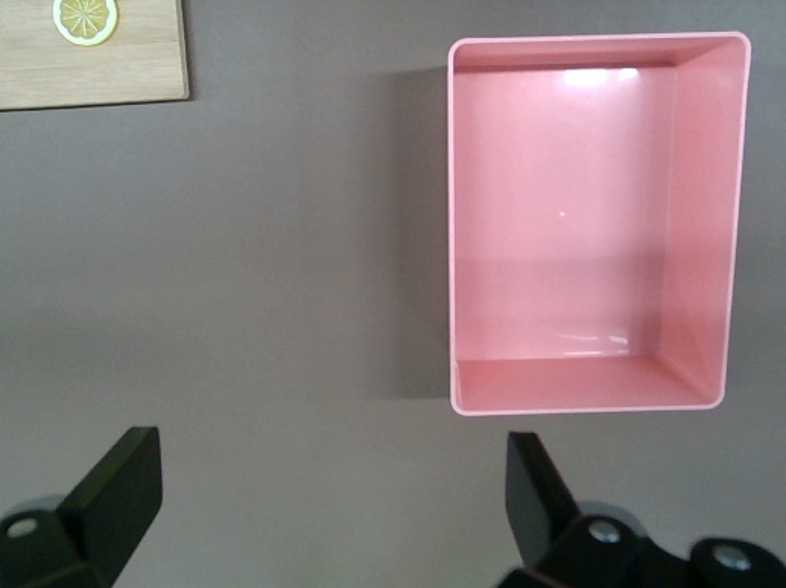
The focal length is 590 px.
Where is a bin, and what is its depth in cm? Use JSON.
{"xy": [703, 210], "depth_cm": 53.6}
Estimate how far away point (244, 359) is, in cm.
62.1
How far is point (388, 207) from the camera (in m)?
0.59
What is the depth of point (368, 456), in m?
0.64
